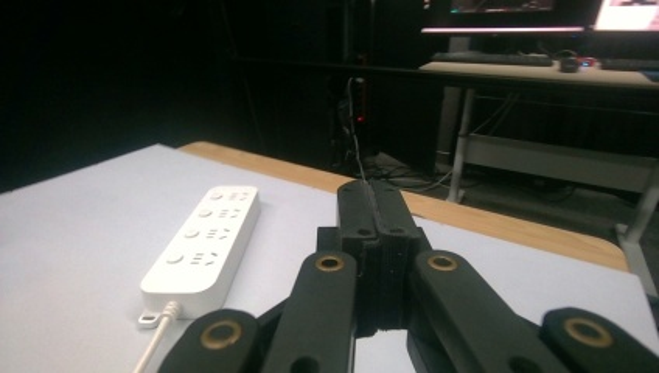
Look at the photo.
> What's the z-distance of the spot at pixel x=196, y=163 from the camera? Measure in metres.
approximately 0.63 metres
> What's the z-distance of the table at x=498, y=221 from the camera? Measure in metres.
approximately 0.48 metres
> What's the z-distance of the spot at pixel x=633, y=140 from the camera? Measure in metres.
approximately 1.67 metres
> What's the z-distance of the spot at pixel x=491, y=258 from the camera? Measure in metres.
approximately 0.38 metres
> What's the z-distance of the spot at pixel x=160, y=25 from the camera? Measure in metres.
approximately 1.24 metres
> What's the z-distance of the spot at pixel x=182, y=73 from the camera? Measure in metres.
approximately 1.37 metres
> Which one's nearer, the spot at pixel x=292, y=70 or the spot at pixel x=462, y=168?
the spot at pixel x=292, y=70
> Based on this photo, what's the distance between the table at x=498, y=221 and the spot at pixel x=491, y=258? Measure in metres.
approximately 0.12 metres
